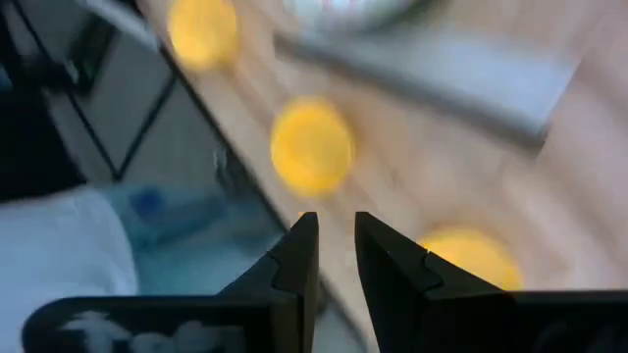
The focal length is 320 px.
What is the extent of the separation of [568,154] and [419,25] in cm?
20.7

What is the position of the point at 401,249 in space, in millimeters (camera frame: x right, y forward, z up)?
(21, 76, -18)

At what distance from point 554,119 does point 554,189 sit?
0.073 m

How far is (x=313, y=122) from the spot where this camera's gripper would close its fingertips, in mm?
312

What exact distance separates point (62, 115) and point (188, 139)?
1.520 m

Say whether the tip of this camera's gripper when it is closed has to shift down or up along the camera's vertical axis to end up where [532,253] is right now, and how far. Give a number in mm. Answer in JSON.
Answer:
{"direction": "down", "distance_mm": 68}

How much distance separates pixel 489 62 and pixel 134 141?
7.536 ft

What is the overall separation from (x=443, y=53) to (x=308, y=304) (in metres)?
0.361

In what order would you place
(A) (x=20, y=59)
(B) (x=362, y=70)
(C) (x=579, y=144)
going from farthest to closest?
(A) (x=20, y=59), (B) (x=362, y=70), (C) (x=579, y=144)

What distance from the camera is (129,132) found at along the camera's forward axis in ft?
7.125

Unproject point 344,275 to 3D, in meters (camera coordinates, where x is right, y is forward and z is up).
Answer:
(0.048, 0.470, -0.147)

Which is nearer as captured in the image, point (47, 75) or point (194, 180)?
point (47, 75)

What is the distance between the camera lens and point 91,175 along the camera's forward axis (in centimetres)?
254.0

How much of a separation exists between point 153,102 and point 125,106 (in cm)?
31.8

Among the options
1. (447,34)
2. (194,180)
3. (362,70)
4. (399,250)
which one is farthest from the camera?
(194,180)

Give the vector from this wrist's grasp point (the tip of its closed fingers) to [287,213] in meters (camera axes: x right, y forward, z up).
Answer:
(-0.051, 0.398, -0.041)

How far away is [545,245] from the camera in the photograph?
1.117 ft

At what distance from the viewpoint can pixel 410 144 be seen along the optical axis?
0.394 m

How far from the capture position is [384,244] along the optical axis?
0.260ft

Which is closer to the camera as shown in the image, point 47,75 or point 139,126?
point 47,75

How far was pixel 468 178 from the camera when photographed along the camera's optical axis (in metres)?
0.368

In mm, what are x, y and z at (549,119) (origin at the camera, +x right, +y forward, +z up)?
(240, 319, 57)

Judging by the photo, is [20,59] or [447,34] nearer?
[447,34]

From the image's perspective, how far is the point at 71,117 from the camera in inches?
99.19

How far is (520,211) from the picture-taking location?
1.141 feet

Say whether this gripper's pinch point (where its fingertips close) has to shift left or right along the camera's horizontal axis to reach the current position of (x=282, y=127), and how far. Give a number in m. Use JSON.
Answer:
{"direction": "left", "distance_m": 0.051}

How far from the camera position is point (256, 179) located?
1.717ft
